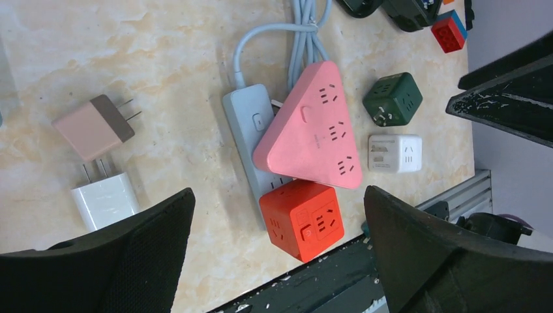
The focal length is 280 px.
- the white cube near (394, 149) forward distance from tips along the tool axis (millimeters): 182
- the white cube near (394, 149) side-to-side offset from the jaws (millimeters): right by 160
